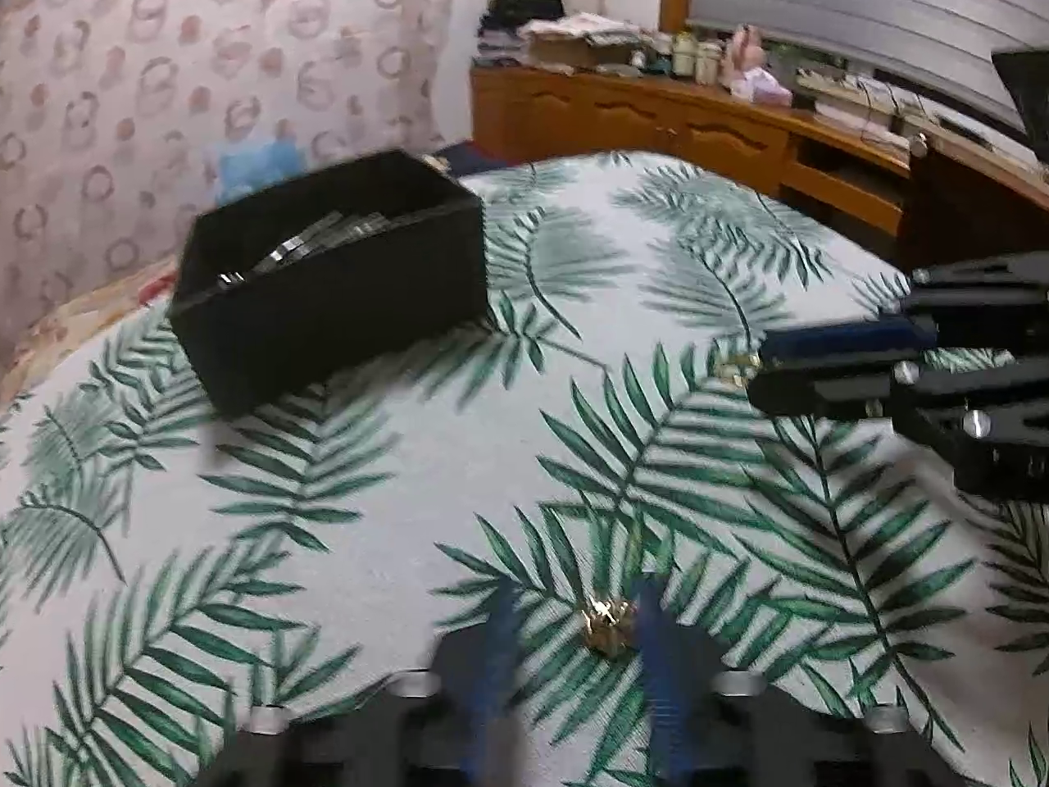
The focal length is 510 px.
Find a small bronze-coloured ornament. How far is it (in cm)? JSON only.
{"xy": [607, 616], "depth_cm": 12.5}
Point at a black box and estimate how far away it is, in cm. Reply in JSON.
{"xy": [265, 335], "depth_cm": 15.7}
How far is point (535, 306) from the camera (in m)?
0.223
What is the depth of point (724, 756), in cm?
6.7
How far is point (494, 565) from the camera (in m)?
0.139
